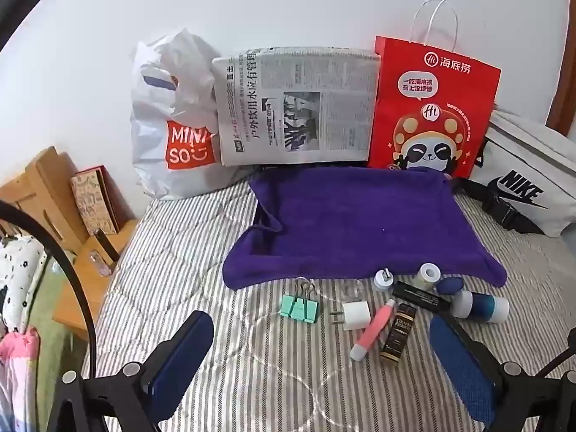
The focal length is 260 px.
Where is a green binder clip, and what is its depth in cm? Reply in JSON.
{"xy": [297, 307], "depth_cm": 29.4}
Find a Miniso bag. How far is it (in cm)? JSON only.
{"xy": [163, 124], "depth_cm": 33.6}
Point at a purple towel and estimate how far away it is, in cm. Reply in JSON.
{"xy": [322, 221], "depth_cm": 40.4}
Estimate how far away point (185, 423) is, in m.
0.19
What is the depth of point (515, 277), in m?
0.34
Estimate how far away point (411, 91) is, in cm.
37.0
